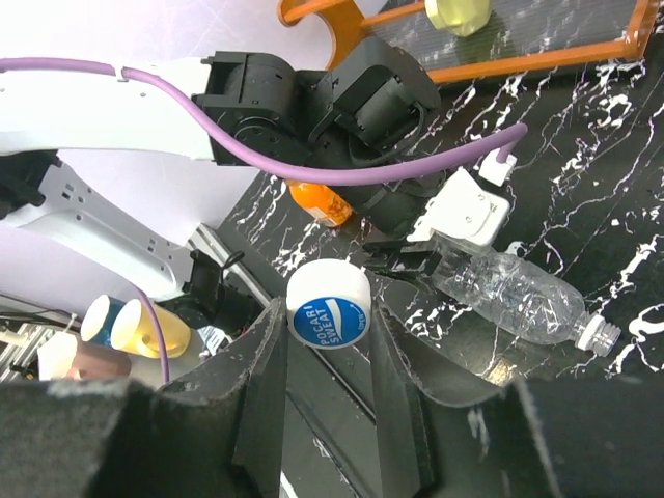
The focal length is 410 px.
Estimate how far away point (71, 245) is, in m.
0.42
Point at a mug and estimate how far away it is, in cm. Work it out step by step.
Location: (102, 313)
Opposite edges: (93, 342), (108, 297)
Span in pixels = sqrt((108 - 93)^2 + (342 - 297)^2) = 47 px
Physical span ≈ 7.8 cm
Depth = focal length * physical span / span in pixels = 410 * 7.8 / 47 = 68.0 cm
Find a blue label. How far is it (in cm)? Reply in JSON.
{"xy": [328, 322], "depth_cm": 13.6}
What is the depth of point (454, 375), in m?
0.08
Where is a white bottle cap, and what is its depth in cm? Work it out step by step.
Location: (328, 293)
Opposite edges: (328, 259), (328, 348)
Span in pixels = 348 - 259 = 89 px
Physical span ≈ 3.1 cm
Depth = focal length * physical span / span in pixels = 410 * 3.1 / 89 = 14.3 cm
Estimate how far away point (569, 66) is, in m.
0.48
